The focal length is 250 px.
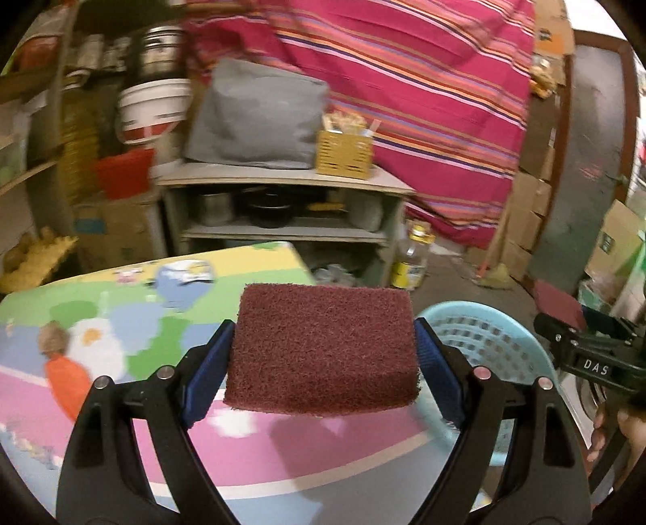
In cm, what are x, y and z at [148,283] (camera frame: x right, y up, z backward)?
(-27.9, -4.2, -32.7)

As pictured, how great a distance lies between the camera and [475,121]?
96.3 centimetres

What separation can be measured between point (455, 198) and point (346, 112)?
736mm

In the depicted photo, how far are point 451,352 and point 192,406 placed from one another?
0.094 meters

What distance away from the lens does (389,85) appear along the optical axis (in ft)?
2.809

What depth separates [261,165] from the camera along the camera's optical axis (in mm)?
743

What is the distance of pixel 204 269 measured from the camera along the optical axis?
37.7 centimetres

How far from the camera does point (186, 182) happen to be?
2.039 feet

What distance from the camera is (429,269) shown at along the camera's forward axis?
4.613 feet

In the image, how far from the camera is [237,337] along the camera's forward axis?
0.337ft

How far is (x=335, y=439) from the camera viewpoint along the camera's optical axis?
0.183 metres

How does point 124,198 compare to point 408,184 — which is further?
point 408,184

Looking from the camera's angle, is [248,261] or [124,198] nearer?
[248,261]

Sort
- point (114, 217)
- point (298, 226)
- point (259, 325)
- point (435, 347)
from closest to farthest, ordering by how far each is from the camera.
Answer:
1. point (435, 347)
2. point (259, 325)
3. point (114, 217)
4. point (298, 226)

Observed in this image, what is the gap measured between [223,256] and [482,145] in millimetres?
1343

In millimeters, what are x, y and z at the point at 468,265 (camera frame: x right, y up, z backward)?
(987, -56, -1479)

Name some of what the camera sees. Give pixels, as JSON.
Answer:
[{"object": "tabletop", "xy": [100, 342]}]

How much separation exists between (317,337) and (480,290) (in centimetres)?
150.5
